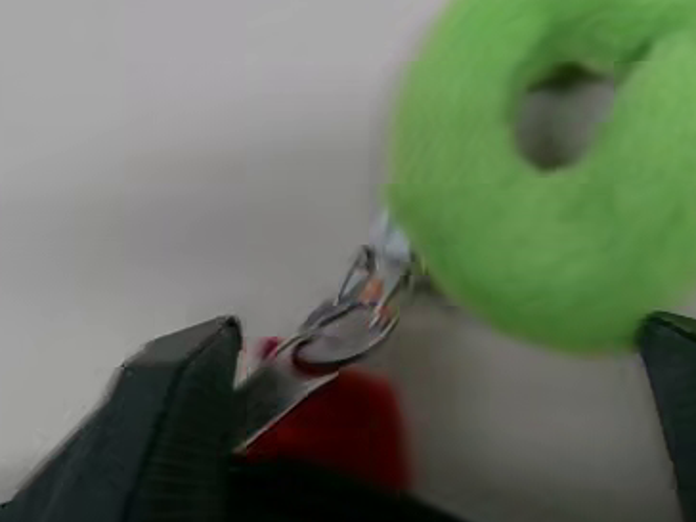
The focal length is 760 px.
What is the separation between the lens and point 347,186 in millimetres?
119

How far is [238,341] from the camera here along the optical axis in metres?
0.094

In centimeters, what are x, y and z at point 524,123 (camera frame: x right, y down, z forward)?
(2.7, -2.1, 11.4)

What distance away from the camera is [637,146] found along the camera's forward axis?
9.4 centimetres

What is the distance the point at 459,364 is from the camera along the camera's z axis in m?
0.109

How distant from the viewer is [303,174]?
4.78 inches

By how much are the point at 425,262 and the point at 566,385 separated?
0.027 metres

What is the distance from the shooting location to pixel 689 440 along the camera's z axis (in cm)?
8.5

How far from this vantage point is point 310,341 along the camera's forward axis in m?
0.101

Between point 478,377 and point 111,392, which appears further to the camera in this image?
point 478,377

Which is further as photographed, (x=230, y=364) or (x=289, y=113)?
(x=289, y=113)

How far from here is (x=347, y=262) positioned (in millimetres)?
116

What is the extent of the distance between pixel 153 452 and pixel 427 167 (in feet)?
0.167

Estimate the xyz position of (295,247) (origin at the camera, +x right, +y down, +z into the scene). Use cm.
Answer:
(-0.8, -0.2, 11.9)

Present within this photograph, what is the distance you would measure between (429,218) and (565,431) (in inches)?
1.37

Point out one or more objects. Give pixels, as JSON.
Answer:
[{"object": "green ring", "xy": [591, 132]}]
